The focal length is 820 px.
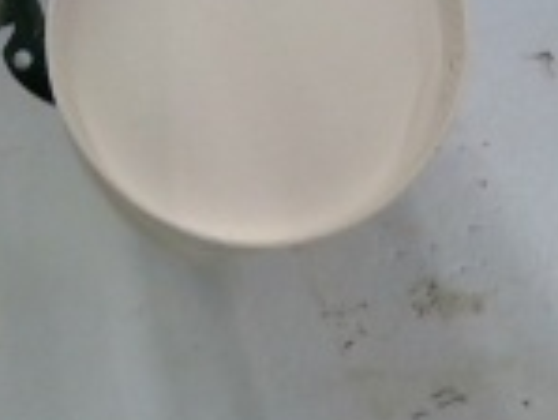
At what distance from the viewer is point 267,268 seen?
25.1 centimetres

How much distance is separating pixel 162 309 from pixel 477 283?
0.094 m

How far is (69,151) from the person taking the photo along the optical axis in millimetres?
279

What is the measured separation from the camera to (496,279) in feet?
0.821

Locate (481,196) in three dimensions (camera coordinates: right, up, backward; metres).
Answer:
(0.064, 0.004, -0.269)

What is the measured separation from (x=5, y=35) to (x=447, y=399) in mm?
215

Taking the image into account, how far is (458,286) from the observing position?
0.249 metres

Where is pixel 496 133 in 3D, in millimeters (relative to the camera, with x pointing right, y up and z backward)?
(74, 26, -287)

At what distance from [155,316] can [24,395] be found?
4.3 centimetres

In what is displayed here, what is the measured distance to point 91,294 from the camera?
0.801 ft

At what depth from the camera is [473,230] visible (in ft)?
0.856

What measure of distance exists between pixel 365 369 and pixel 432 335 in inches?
0.90

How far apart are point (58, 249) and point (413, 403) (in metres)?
0.117

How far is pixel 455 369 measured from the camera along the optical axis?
0.232 m

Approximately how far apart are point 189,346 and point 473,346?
0.081 m

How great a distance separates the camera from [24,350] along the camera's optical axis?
23.2 centimetres

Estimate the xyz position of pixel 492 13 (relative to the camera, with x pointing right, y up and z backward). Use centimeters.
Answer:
(8.3, 7.7, -32.6)

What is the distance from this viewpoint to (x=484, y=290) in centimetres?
24.8
